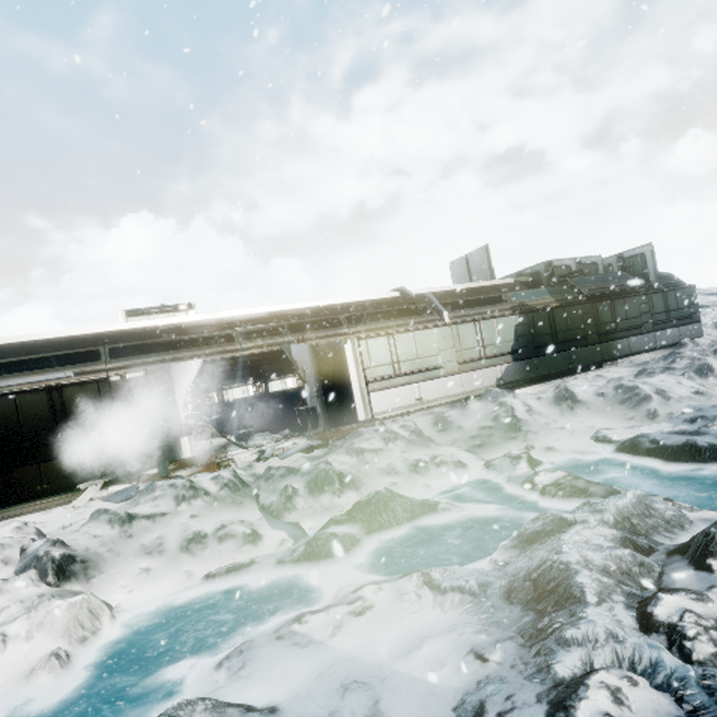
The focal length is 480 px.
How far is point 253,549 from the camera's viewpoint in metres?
8.01

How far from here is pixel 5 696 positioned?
525cm

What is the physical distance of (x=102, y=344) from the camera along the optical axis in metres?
14.8

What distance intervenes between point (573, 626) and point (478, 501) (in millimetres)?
5400

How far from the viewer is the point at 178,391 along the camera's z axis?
42.5 feet

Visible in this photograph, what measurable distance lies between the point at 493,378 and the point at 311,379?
7.05 meters

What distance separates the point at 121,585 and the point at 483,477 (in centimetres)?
708

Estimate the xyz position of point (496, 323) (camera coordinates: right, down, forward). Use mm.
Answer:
(5189, -1227, 17842)

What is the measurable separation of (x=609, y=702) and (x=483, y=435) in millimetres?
9679

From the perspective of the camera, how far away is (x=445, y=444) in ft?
41.9

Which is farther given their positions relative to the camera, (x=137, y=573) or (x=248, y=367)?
(x=248, y=367)

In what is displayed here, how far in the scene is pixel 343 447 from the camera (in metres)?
11.2

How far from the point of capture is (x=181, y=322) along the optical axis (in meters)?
16.3

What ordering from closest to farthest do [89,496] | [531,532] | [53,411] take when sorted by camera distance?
1. [531,532]
2. [89,496]
3. [53,411]

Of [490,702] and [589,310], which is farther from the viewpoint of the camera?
[589,310]

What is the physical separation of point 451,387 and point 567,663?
13.5 meters

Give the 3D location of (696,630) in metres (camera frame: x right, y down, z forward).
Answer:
(2.54, 2.05, 3.40)

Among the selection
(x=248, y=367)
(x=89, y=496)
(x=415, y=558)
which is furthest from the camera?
(x=248, y=367)

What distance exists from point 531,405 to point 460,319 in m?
5.00

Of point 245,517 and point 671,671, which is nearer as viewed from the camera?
point 671,671

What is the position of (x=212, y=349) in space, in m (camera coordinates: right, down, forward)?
(-4.25, -0.21, 14.36)

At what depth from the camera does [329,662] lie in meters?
4.59

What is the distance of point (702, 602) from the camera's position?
3700 mm
